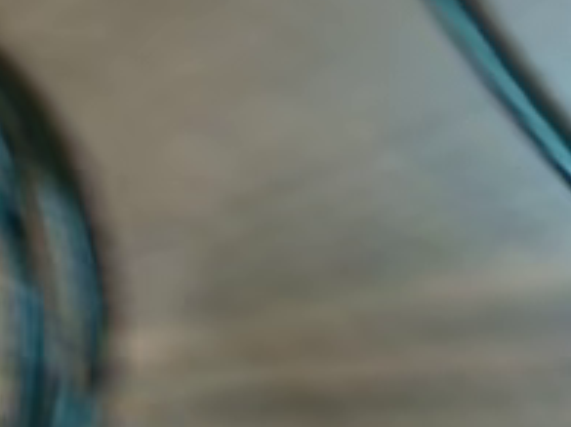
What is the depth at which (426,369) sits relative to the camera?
13.8 centimetres

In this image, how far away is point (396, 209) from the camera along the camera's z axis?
138 mm

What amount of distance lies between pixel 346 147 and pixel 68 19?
59mm

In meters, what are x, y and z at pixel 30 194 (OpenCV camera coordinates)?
(-0.047, -0.003, 0.173)

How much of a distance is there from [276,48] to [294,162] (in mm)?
18

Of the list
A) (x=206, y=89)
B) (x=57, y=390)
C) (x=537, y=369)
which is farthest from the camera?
(x=57, y=390)

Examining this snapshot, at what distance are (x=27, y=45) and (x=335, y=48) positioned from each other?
0.208 ft

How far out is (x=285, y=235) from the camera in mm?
147

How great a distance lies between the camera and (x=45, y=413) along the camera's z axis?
17.5 centimetres

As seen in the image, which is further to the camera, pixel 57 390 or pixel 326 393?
pixel 57 390

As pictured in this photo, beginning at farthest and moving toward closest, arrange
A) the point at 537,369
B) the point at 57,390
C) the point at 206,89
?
the point at 57,390
the point at 206,89
the point at 537,369

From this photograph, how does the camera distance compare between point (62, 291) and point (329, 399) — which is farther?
point (62, 291)

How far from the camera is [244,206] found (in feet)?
0.494

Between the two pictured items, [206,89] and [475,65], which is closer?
[475,65]

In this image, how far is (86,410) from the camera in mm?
170

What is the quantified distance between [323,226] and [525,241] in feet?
0.097

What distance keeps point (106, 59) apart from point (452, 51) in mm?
62

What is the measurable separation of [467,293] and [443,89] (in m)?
0.028

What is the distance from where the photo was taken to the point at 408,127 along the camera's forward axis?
136 millimetres

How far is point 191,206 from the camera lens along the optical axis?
6.13 inches

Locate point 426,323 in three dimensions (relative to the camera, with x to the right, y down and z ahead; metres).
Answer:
(0.019, 0.015, 0.138)

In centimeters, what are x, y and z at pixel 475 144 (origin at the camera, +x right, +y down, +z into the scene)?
(2.5, -1.0, 13.2)

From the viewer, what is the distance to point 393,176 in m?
0.138
